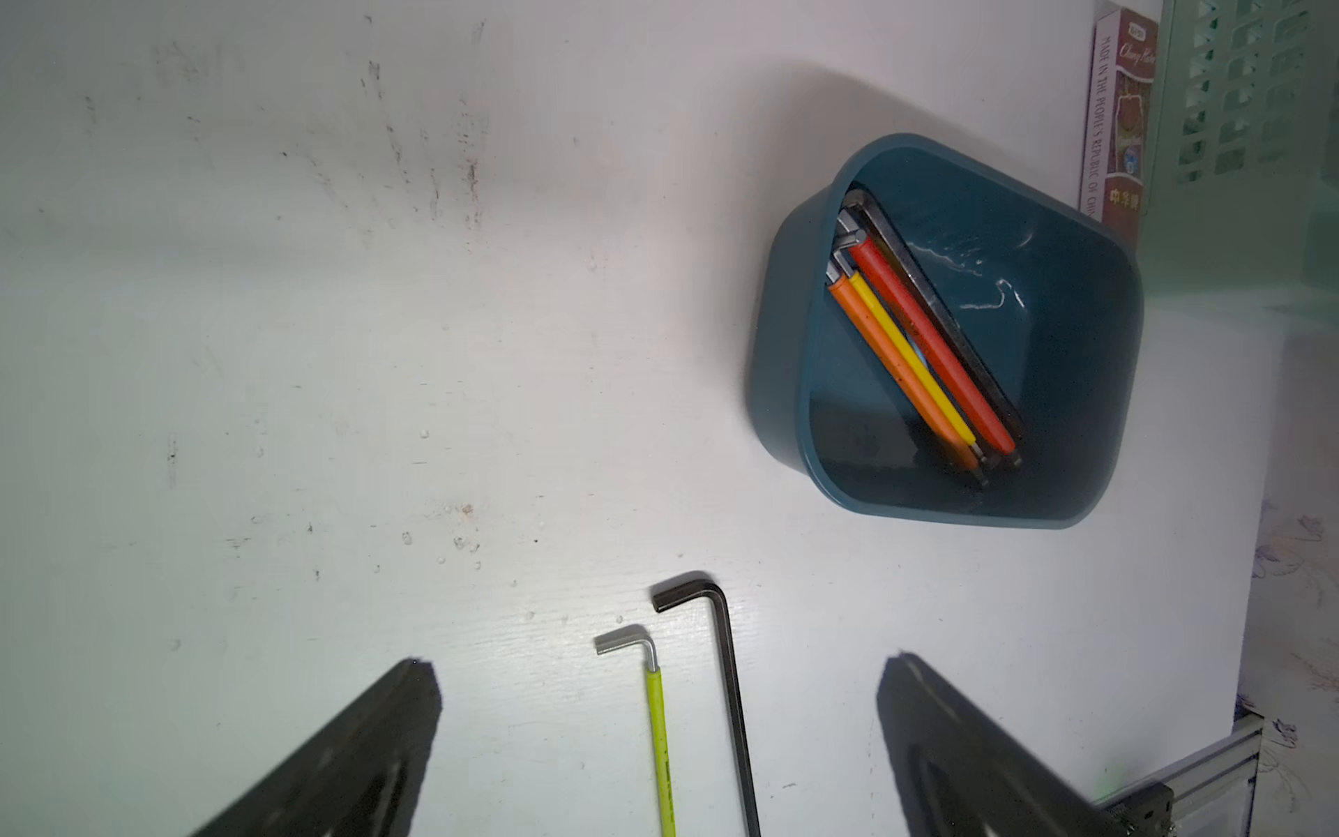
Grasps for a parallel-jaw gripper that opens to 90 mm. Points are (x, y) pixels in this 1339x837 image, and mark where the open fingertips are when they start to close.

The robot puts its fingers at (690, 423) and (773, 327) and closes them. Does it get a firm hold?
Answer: No

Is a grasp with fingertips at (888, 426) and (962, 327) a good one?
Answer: Yes

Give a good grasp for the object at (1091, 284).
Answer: [[792, 537], [863, 444]]

